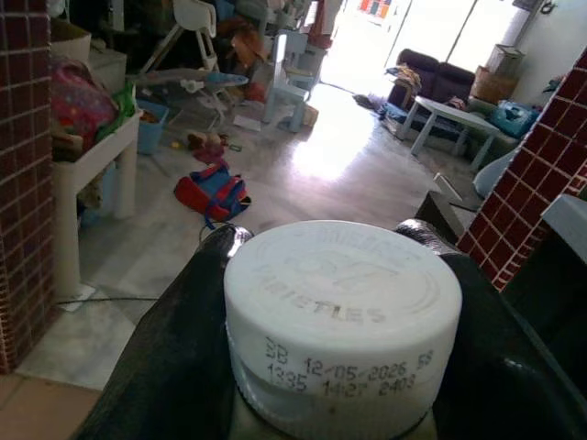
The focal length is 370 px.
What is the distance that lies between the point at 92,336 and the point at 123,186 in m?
0.514

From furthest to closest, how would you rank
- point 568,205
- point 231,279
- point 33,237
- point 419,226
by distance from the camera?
point 33,237 > point 568,205 > point 419,226 > point 231,279

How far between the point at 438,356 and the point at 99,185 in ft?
4.075

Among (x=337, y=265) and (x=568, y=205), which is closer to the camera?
(x=337, y=265)

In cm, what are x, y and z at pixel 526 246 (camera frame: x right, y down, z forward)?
(39.6, 4.9, 62.9)

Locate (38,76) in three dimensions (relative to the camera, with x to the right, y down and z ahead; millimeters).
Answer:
(-415, -231, 613)

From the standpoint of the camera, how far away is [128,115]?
107.1 cm

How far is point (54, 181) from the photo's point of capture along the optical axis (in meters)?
0.807

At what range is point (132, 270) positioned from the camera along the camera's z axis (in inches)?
44.47

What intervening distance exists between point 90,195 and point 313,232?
1184 millimetres

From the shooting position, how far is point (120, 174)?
121.5 cm

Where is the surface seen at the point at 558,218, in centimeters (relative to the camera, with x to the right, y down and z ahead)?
(38.4, 0.2, 53.7)

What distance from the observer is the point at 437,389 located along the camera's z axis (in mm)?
61

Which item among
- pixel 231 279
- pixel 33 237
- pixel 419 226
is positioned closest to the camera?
pixel 231 279

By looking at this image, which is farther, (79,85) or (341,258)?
(79,85)

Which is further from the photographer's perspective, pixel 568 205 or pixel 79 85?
pixel 79 85

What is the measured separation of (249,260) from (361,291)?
0.063 ft

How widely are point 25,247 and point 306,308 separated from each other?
83.5cm

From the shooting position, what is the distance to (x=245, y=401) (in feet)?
0.199

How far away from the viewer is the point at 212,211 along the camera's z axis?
1.451 m

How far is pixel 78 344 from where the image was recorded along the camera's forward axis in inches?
35.44

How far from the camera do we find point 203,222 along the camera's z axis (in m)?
1.435

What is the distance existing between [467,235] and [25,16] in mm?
863
